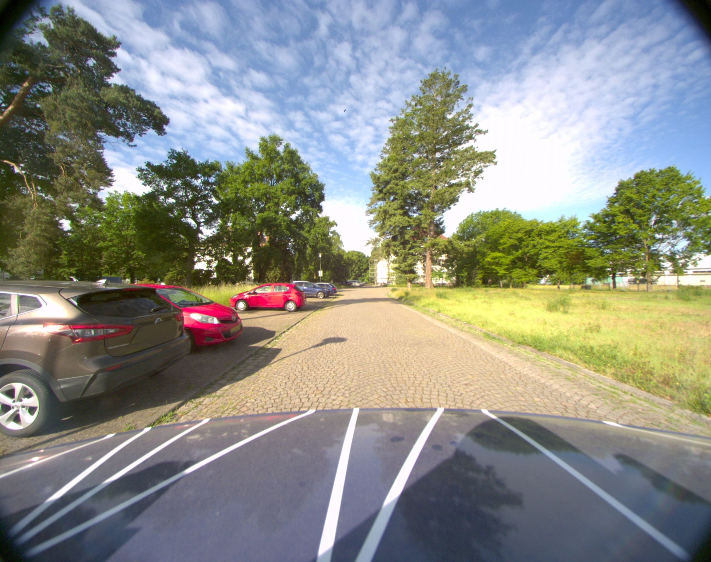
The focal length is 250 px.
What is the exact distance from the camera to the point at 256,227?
40985 millimetres

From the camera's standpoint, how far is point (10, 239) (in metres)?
19.4

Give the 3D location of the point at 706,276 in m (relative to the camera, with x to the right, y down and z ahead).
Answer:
(107.82, -2.28, 76.97)

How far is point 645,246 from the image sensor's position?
2298 centimetres

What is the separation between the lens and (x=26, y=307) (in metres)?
2.69

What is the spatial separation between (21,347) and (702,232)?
114ft

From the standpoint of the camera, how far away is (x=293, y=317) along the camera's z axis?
467 inches

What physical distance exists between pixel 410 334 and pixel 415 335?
0.60 feet

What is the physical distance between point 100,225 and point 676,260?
7381cm

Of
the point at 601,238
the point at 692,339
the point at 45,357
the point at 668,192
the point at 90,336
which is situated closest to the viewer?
the point at 45,357

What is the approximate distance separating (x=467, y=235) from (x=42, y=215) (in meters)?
61.3

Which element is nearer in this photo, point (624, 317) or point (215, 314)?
point (215, 314)

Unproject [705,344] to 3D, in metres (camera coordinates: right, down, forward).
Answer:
(8.60, 1.50, 6.17)

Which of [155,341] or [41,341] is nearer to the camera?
[41,341]

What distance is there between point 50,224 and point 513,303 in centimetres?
3060

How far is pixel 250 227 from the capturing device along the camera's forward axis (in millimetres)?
44892

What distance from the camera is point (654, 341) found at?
637 cm

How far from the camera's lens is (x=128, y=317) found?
10.8 ft

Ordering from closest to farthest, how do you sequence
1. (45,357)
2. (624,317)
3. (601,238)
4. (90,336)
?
(45,357)
(90,336)
(624,317)
(601,238)

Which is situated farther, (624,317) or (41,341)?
(624,317)

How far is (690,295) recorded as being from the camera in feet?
59.8

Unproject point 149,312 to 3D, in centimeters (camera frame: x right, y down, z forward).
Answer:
(-304, 42, 365)

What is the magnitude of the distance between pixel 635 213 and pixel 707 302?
36.9ft
